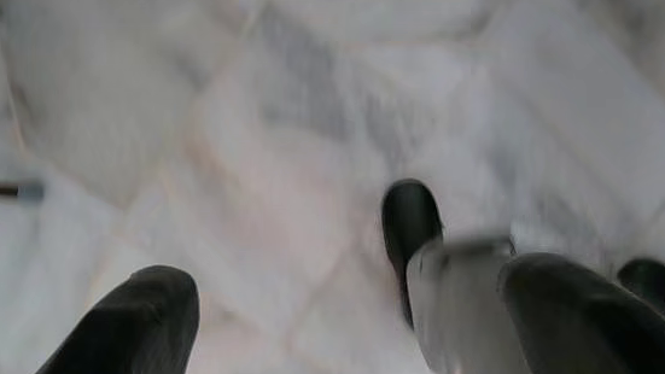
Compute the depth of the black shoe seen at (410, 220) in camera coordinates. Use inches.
23.1 inches.
